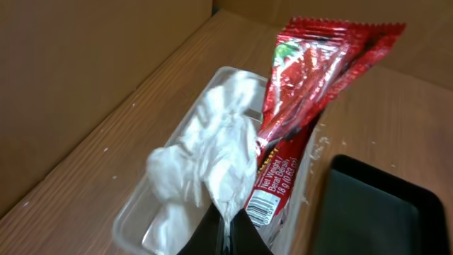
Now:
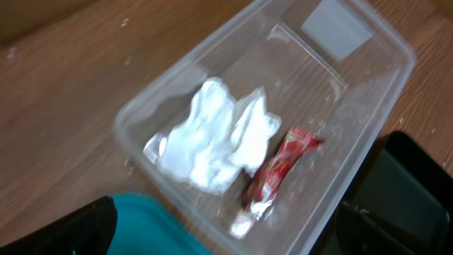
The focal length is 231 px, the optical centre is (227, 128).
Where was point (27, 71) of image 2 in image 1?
[41, 212]
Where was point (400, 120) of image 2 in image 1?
[344, 143]
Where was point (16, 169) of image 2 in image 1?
out of view
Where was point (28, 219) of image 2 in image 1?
out of view
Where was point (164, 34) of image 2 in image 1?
[138, 146]
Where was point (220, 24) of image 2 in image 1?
[178, 124]
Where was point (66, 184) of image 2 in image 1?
out of view
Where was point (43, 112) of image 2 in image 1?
[58, 241]
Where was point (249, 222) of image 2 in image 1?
out of view
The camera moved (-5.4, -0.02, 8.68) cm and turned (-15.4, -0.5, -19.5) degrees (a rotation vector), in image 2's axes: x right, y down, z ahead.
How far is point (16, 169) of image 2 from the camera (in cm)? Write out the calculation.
In image 1: out of view, so can't triangulate
Depth by eye: about 23.1 cm
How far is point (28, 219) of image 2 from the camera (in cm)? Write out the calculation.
In image 1: out of view, so can't triangulate
Depth by eye: about 22.2 cm
